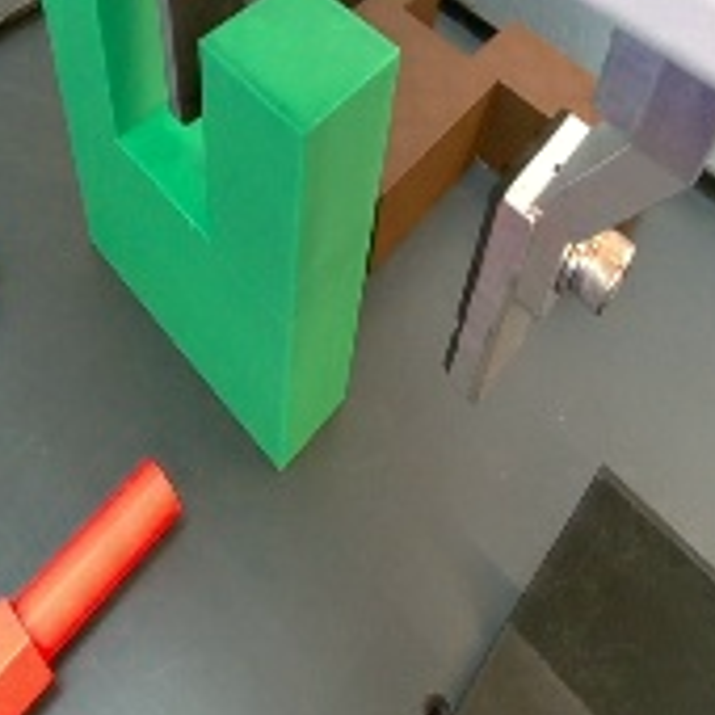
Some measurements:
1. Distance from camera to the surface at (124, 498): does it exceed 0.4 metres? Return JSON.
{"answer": false}
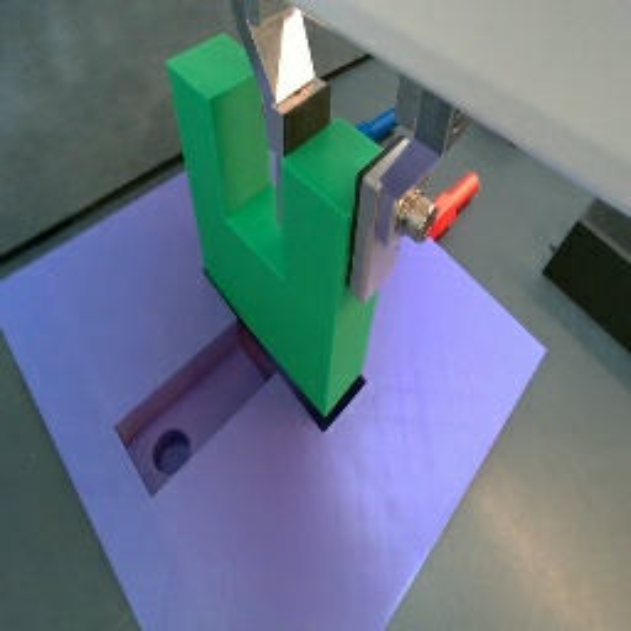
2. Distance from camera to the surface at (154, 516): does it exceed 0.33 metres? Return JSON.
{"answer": false}
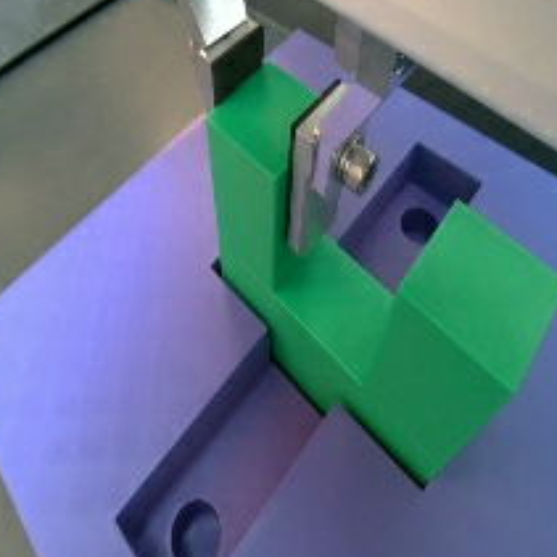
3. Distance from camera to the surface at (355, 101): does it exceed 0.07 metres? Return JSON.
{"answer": true}
